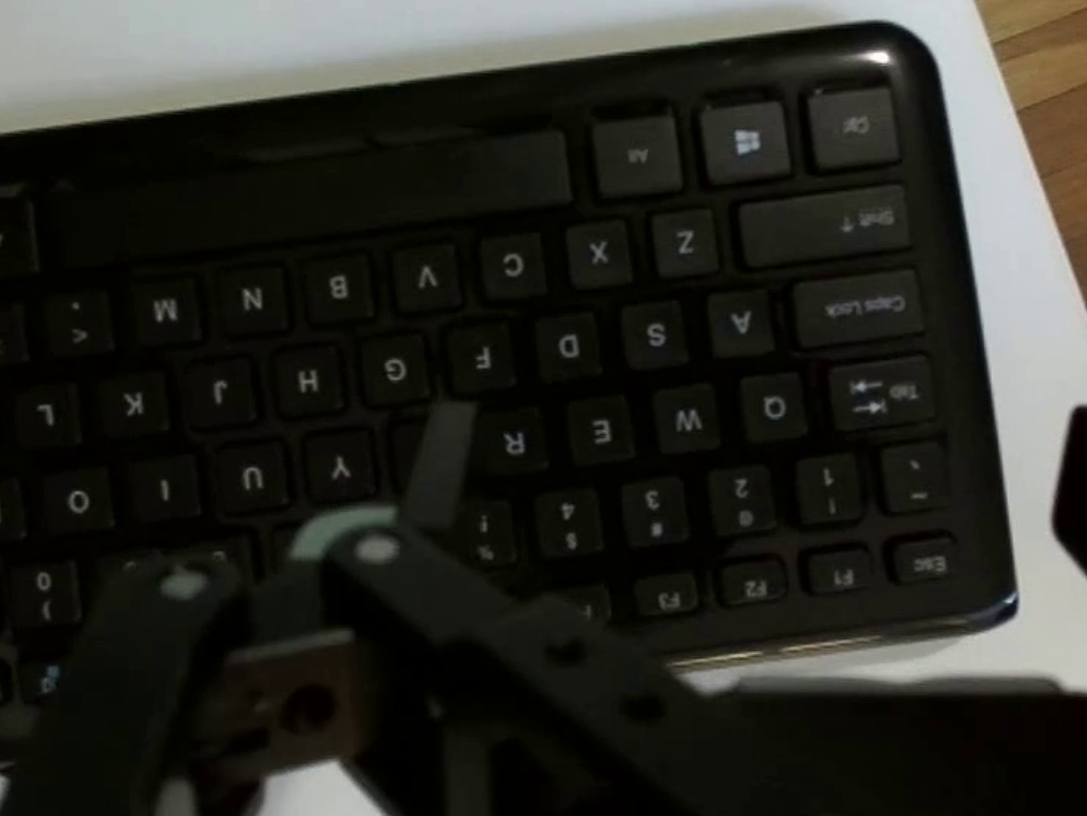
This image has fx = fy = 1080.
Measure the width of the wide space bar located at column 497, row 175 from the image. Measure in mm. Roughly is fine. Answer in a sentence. I'd put it at 16mm.
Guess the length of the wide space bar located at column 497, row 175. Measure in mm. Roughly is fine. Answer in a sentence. It comes to about 113mm.
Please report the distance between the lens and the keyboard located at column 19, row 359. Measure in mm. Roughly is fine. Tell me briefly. 233mm from the camera.
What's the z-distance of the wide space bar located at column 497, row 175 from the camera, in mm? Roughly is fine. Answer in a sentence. I'd say 234mm.
